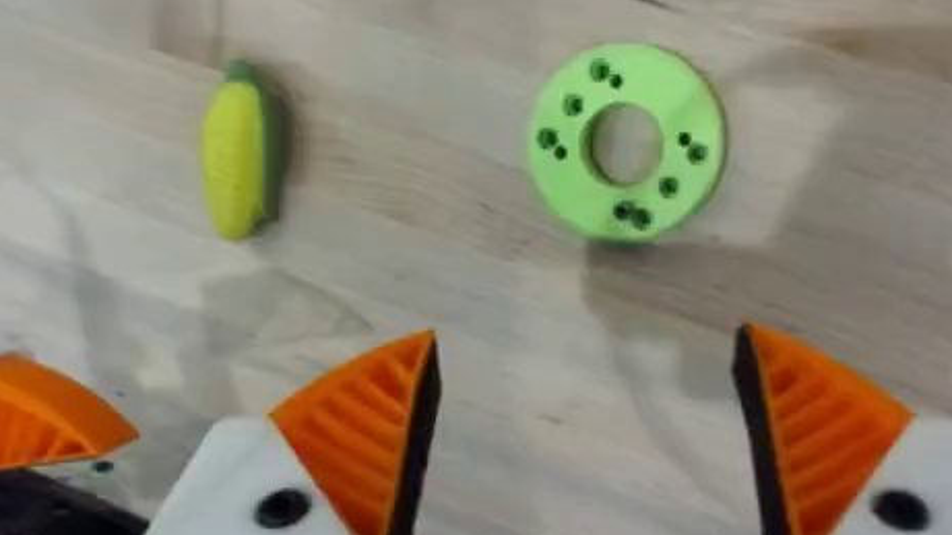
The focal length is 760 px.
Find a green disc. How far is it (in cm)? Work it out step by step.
Position in the image: (622, 73)
Edges: (555, 212), (695, 72)
Apparent size = √((695 - 555)² + (212 - 72)²) = 198 px
Actual size ≈ 8.8 cm
Distance from the camera = focal length · actual size / apparent size = 760 · 8.8 / 198 = 33.8 cm
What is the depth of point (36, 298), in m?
0.466
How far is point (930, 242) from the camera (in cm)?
33.7
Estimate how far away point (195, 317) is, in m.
0.441
